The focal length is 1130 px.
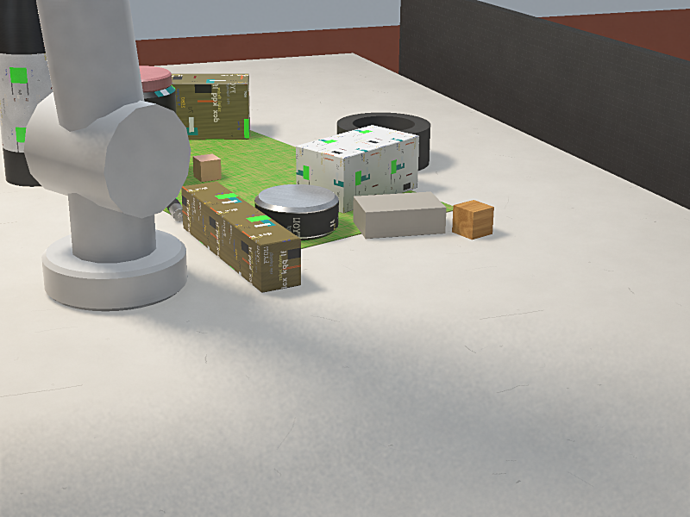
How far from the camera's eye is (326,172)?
119.8cm

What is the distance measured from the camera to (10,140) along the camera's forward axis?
126.6cm

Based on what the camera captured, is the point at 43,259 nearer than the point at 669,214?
Yes

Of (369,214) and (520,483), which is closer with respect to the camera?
(520,483)

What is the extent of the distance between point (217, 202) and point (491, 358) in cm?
34.2

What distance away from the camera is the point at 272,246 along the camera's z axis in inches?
38.63

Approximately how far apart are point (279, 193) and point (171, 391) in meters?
0.37

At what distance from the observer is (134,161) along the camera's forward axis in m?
0.92

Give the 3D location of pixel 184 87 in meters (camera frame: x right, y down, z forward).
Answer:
(-0.206, -0.219, 1.447)

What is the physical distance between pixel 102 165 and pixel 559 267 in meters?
0.43

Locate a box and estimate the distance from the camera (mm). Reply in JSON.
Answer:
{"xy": [242, 236], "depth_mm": 1008}

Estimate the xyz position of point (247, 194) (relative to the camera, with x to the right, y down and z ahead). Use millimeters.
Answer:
(-109, -72, 1258)

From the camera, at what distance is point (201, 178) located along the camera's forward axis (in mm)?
1296

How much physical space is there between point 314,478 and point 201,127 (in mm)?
833

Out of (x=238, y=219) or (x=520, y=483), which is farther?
(x=238, y=219)

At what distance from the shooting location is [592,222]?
1182 millimetres

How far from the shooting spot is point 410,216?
1126mm

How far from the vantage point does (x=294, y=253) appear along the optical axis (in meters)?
0.99

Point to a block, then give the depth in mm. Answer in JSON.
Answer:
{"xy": [399, 214], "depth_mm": 1123}
